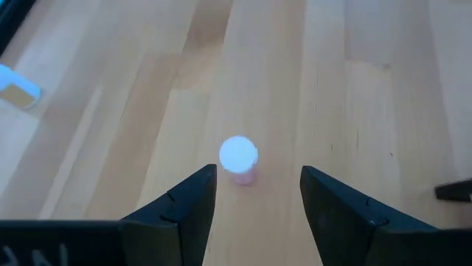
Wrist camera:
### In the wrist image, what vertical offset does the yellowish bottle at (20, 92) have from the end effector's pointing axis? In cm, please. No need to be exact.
1 cm up

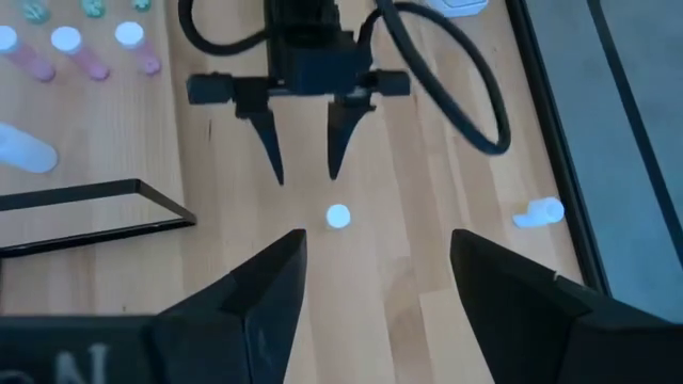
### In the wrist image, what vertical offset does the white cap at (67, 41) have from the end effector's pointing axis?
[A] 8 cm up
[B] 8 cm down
[A]

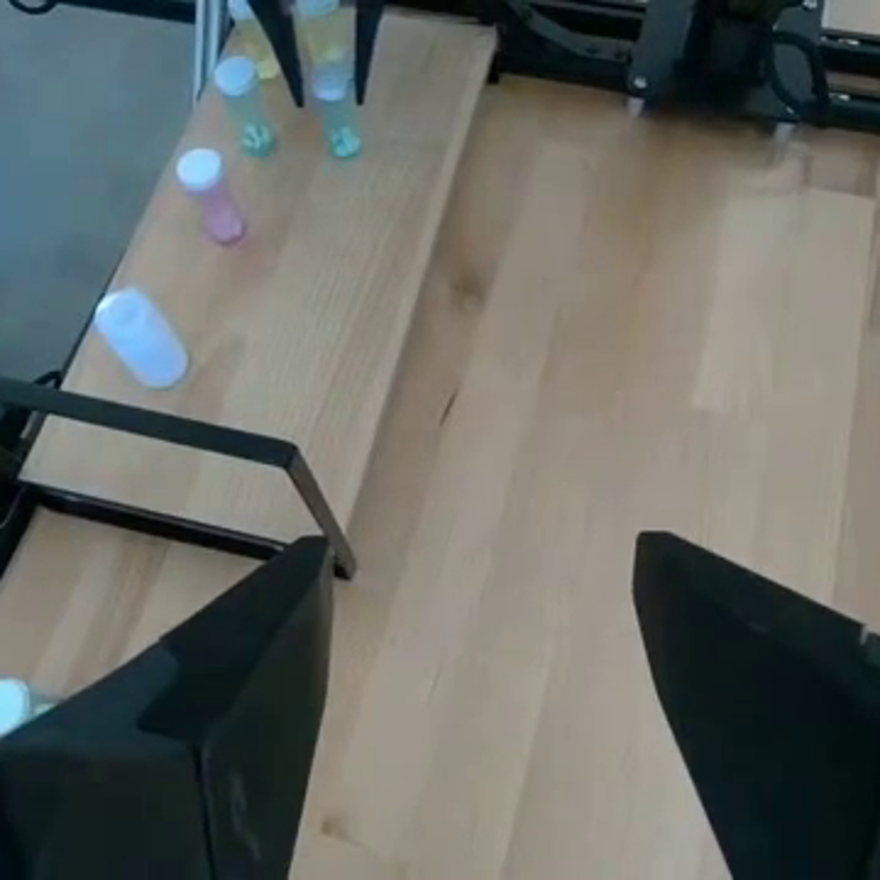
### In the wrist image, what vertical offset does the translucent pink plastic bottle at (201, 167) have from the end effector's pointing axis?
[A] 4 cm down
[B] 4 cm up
[B]

